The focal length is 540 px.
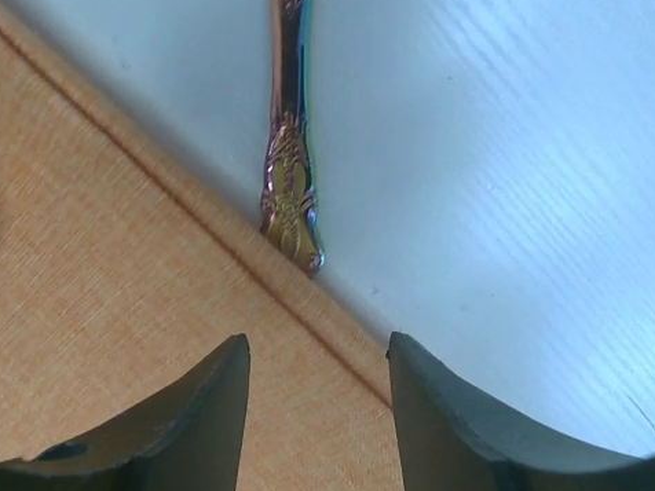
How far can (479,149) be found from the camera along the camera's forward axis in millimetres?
180

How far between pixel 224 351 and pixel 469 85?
0.113 meters

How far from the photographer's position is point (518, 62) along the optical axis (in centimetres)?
16.9

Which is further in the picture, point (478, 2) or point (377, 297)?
point (377, 297)

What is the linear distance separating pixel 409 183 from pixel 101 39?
113mm

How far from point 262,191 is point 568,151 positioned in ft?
0.342

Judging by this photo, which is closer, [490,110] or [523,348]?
[490,110]

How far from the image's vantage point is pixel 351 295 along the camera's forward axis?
0.206m

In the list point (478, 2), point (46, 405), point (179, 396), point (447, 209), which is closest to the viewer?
point (179, 396)

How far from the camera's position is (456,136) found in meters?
0.180

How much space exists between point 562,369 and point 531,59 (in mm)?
117

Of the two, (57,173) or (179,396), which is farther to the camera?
(57,173)

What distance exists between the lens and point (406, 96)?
17.7cm

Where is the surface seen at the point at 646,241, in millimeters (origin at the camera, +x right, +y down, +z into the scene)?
(110, -1, 186)

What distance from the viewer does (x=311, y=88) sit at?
0.587 feet

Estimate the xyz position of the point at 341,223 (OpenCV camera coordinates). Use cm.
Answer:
(0.5, -0.8, 19.6)

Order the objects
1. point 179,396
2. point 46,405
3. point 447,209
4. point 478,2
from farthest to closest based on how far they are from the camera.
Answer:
point 46,405, point 447,209, point 478,2, point 179,396

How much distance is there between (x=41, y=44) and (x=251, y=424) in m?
0.166

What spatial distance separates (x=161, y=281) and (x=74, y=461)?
151 millimetres

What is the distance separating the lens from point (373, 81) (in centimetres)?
17.6

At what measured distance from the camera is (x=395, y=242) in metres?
0.196

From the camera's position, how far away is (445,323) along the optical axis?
0.680 ft

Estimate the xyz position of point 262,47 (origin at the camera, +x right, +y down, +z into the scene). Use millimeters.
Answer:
(-21, -63, 176)
